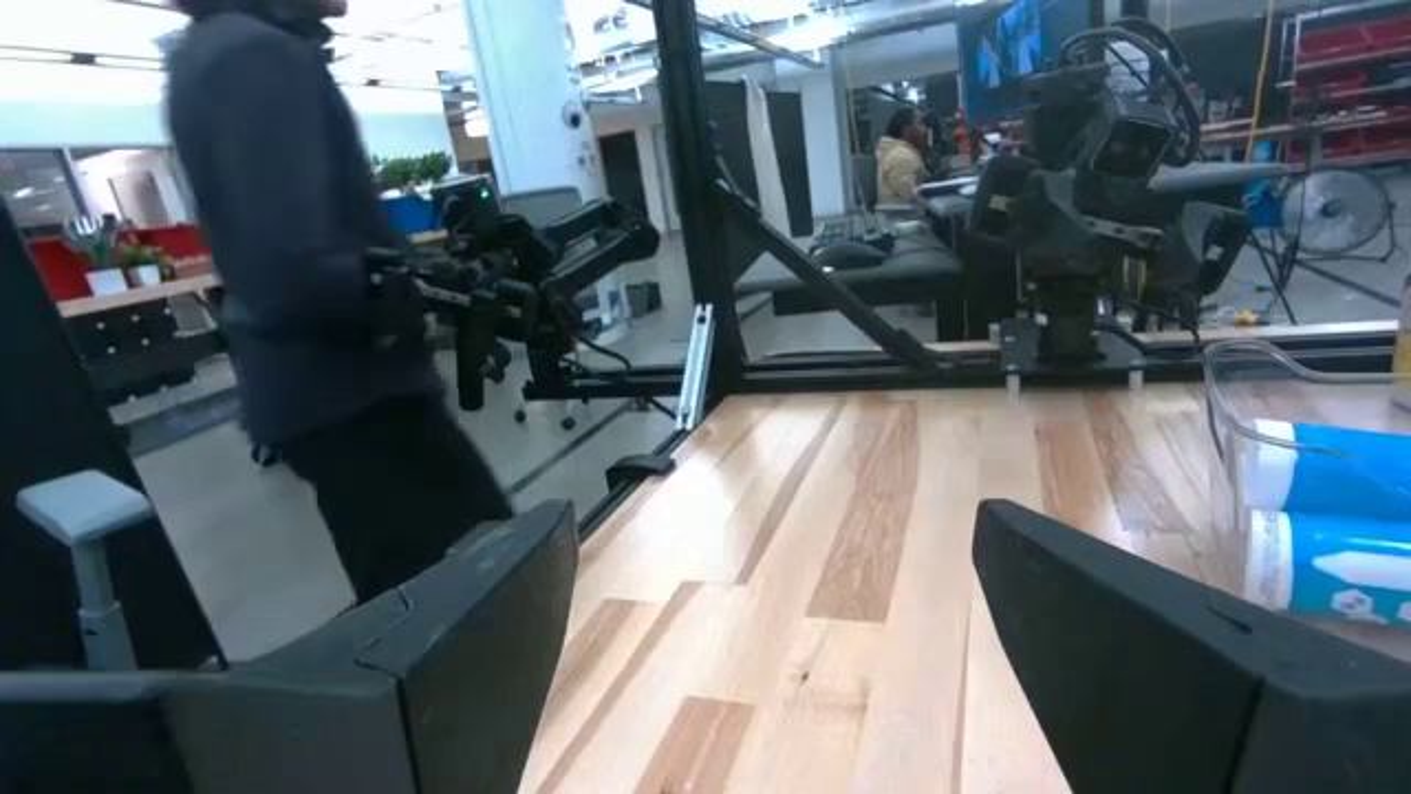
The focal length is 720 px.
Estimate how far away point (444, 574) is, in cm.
7.9
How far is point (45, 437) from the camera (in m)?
1.027
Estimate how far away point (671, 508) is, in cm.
56.6
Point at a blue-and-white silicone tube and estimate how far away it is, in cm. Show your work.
Pixel: (1326, 561)
Edge pixels: (1325, 614), (1334, 517)
Size in pixels = √((1334 - 1325)² + (614 - 517)²) = 97 px
Real size ≈ 4.5 cm
Distance from the camera = focal length × real size / size in pixels = 720 × 4.5 / 97 = 33.4 cm
